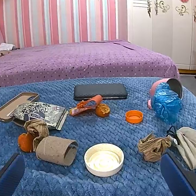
| viewer distance to the orange wrapper at pixel (x=88, y=105) | 37.3 centimeters. |
| 3D dist the white lid at pixel (x=104, y=159) to the snack packet at pixel (x=41, y=113) | 18.1 centimeters. |
| the snack packet at pixel (x=41, y=113)/the grey face mask at pixel (x=195, y=147) farther from lens | The snack packet. |
| est. distance the grey face mask at pixel (x=195, y=147) to the orange wrapper at pixel (x=88, y=105) | 24.1 centimeters. |
| the white lid at pixel (x=104, y=159) z-depth | 25.7 centimeters. |
